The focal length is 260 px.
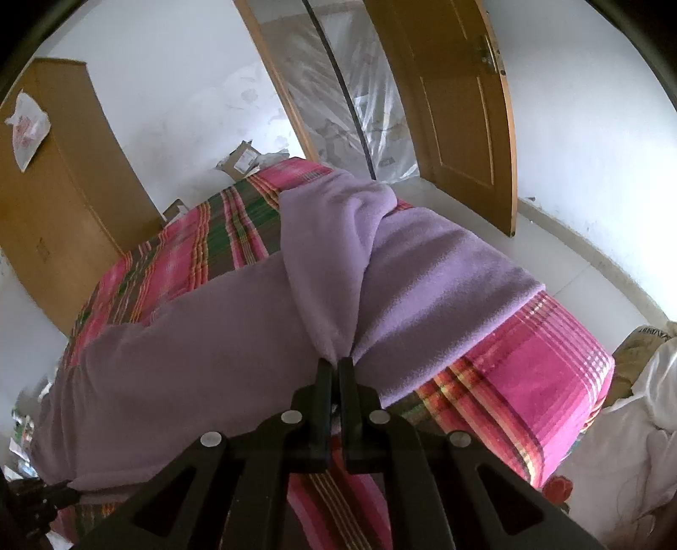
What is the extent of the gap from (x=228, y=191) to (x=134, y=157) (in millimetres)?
1127

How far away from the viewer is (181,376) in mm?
140

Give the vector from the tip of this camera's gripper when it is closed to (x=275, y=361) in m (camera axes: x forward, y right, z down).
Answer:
(0.002, -0.033, -0.002)

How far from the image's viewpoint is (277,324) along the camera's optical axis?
0.489 feet

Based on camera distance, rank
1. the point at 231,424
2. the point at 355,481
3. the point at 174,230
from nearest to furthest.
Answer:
the point at 355,481
the point at 231,424
the point at 174,230

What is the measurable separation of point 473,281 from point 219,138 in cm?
148.8

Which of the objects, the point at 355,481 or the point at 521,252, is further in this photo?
the point at 521,252

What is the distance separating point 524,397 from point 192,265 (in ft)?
1.195

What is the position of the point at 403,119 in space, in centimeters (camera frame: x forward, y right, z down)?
(157.1, 50.1, -131.9)

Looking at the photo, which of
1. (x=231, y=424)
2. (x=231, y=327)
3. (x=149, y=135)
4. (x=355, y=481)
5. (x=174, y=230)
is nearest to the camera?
(x=355, y=481)

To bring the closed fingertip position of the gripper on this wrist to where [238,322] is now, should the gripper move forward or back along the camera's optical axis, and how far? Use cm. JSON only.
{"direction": "forward", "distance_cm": 3.0}

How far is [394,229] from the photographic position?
0.620ft

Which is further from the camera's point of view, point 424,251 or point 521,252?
point 521,252

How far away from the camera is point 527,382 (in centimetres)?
8.7

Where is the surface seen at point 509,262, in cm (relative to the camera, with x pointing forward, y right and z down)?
(13.5, 10.7, -2.1)

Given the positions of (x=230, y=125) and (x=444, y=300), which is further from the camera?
(x=230, y=125)

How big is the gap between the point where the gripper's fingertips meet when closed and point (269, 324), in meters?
0.050

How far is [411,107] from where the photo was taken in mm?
1348

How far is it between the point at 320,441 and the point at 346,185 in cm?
24.4

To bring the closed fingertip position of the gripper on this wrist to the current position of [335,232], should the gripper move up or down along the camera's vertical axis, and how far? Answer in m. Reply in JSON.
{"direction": "up", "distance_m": 0.079}

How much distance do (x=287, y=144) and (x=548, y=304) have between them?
148.2cm

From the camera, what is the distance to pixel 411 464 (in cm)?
5.4

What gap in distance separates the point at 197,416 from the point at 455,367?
0.137m

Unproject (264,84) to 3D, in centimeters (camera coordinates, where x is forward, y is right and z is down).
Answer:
(100.0, -38.3, -112.8)

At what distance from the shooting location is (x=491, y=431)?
0.081 m

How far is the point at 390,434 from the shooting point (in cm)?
6.6

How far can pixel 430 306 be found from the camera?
13.0 cm
